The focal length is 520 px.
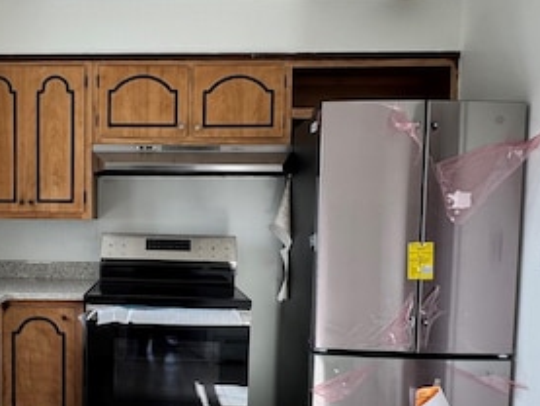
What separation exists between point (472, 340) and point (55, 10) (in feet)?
8.52

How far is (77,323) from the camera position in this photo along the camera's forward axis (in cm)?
237

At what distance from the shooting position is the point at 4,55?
2.62 metres

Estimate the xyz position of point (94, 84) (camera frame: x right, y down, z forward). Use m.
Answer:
(-0.94, -0.63, 2.69)

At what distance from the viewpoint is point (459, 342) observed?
247 cm

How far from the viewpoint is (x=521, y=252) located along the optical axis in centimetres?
254

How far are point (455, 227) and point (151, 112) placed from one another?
4.99ft

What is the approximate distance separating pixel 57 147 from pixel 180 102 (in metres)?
0.70

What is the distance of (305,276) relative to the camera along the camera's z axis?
2.57 meters

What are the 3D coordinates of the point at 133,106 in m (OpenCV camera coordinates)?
(-0.74, -0.51, 2.73)

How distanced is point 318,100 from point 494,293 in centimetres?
135

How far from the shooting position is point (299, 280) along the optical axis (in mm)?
2680

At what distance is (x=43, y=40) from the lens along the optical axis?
2.70 meters

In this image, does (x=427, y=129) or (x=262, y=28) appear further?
(x=262, y=28)

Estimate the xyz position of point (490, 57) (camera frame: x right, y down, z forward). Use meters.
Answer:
(0.97, -0.67, 2.91)

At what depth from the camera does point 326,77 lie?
319 centimetres

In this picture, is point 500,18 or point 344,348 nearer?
point 344,348

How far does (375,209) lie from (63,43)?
1812mm

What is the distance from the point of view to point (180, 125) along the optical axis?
2785 millimetres

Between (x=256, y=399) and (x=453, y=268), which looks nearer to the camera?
(x=453, y=268)

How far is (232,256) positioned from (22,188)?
47.5 inches
